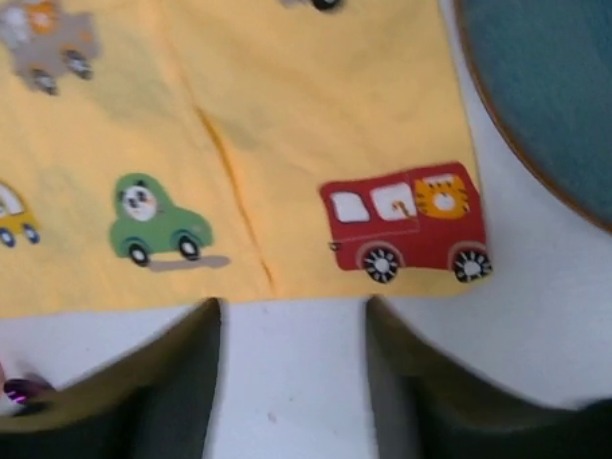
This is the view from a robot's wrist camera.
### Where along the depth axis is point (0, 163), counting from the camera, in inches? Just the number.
15

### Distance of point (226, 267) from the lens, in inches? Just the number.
12

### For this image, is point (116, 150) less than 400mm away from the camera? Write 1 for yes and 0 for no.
1

